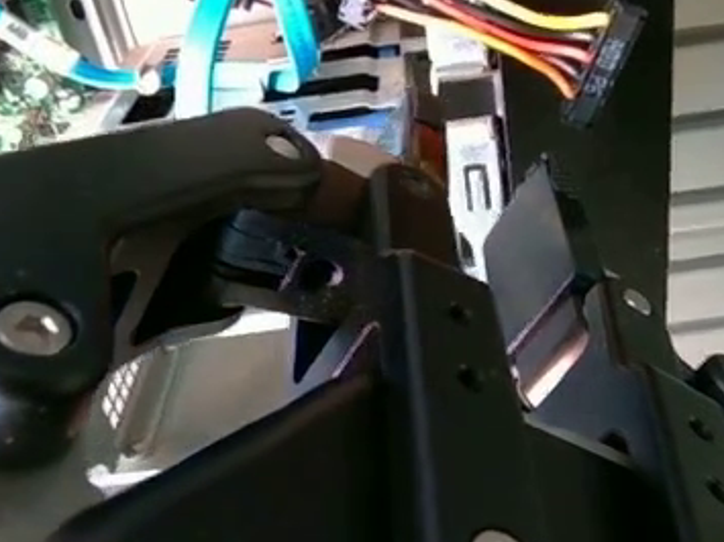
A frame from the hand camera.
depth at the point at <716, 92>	13.5 inches.
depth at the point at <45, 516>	2.7 inches.
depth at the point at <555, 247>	5.3 inches.
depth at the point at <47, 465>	2.9 inches.
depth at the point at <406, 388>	3.1 inches.
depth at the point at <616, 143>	6.6 inches.
